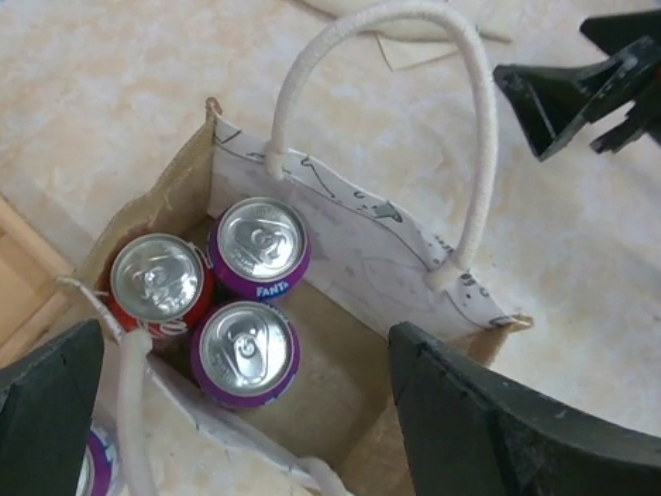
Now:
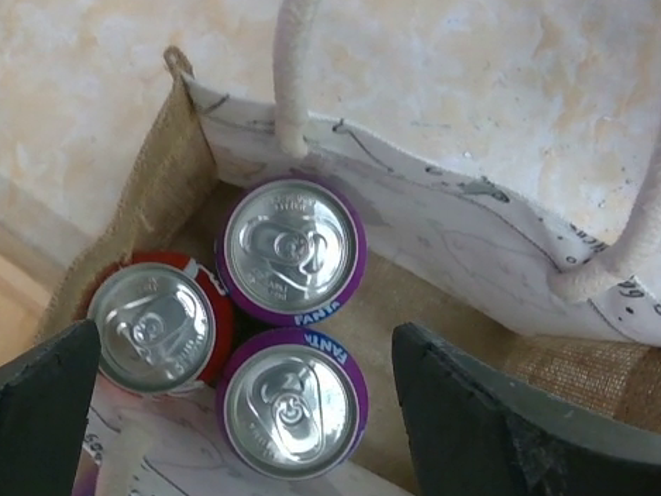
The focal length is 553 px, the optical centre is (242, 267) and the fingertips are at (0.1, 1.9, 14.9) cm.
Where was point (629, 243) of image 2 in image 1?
[463, 242]
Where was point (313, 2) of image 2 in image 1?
[304, 75]
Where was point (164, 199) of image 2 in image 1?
[178, 199]
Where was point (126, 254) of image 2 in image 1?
[150, 220]
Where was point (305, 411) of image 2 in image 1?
[256, 349]
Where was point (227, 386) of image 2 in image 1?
[203, 327]
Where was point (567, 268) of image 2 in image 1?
[434, 268]
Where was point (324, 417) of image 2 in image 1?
[269, 355]
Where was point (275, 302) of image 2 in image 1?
[246, 272]
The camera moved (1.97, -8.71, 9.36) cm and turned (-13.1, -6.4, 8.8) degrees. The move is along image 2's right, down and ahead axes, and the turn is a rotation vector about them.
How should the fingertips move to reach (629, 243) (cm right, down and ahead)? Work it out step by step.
In image 1: (463, 242)
Lens distortion: small
With the camera's turn undone = (463, 242) rotated by (13.1, 6.4, -8.8) degrees = (533, 64)
Parallax in y = 64 - 243 = -179 px
Pixels from centre = 64 - 267 = -203 px
Depth = (focal length × move down - pixels from centre × move ahead) / parallax = (553 × (-8.71) - (-203) × 9.36) / (-179) = (-4816.63 - (-1900.08)) / (-179) = -2916.55 / (-179) = 16.3 cm
Right of the camera ≈ 11.6 cm
Down from the camera ≈ -0.7 cm
Offset = (right, down, depth) - fingertips = (11.6, -0.7, 16.3) - (0.1, 1.9, 14.9) = (11.5, -2.6, 1.4) cm
If I closed now, would that point be between the fingertips? no
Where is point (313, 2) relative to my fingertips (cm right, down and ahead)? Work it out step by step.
In image 1: (304, 75)
Lens distortion: small
With the camera's turn undone = (304, 75) rotated by (13.1, 6.4, -8.8) degrees = (334, -100)
Parallax in y = -100 - 2 = -102 px
Pixels from centre = -100 - 267 = -367 px
Depth = (focal length × move down - pixels from centre × move ahead) / parallax = (553 × (-8.71) - (-367) × 9.36) / (-102) = (-4816.63 - (-3435.12)) / (-102) = -1381.51 / (-102) = 13.5 cm
Right of the camera = (x - centre x) × depth / focal length = (313 - 242) × 13.5 / 553 = 1.7 cm
Down from the camera = (y - centre y) × depth / focal length = (2 - 267) × 13.5 / 553 = -6.5 cm
Offset = (right, down, depth) - fingertips = (1.7, -6.5, 13.5) - (0.1, 1.9, 14.9) = (1.6, -8.4, -1.4) cm
If I closed now, would that point be between the fingertips? no
